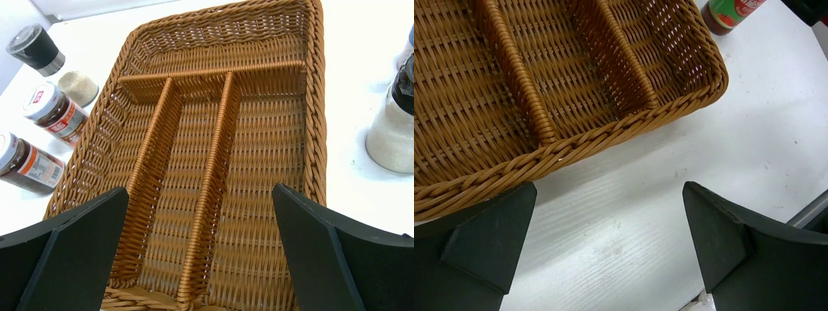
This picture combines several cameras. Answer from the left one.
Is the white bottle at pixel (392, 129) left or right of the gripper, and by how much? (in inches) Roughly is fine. 6 in to the right.
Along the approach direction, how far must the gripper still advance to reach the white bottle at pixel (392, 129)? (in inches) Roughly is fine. About 3 in.
